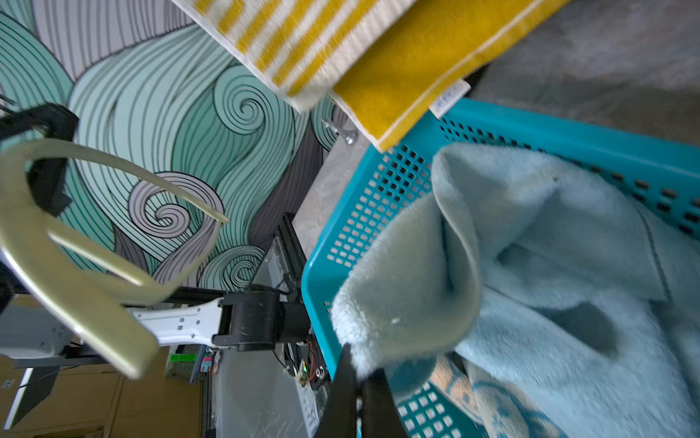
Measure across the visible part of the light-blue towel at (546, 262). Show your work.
True size ≈ 12.2 cm
Edge pixels: (512, 382), (575, 166)
Apparent size = √((575 − 512)² + (382 − 166)²) = 225 px
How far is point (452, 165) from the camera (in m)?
0.182
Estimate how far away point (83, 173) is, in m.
0.450
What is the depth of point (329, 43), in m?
0.201
